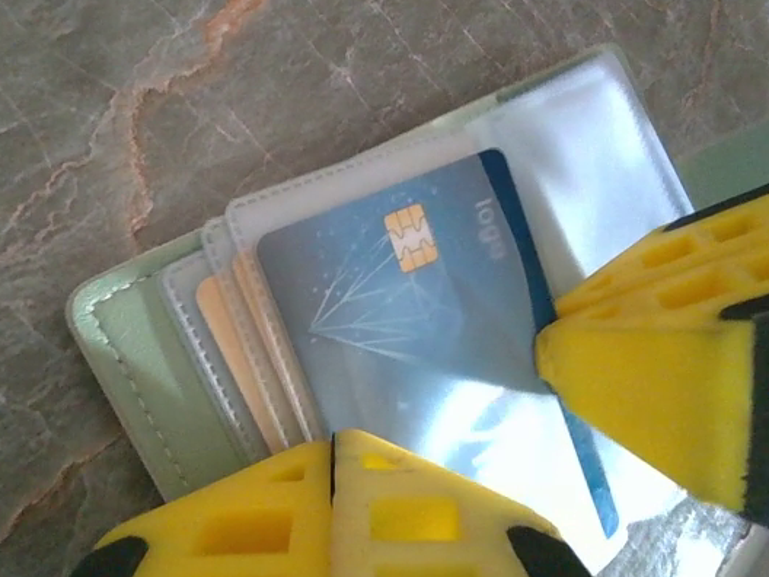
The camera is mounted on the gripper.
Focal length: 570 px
Query: Which direction, left or right, aligns the end effector with the blue card at (415, 325)?
Result: right
Query: Tell me how far into the scene the blue card at (415, 325) sits, measured from the camera. Give it in centimeters. Leave out the unit.
Result: 10.3
Query: To line the tool tip up with the blue card at (415, 325), do you move up or down in the image?
Result: up
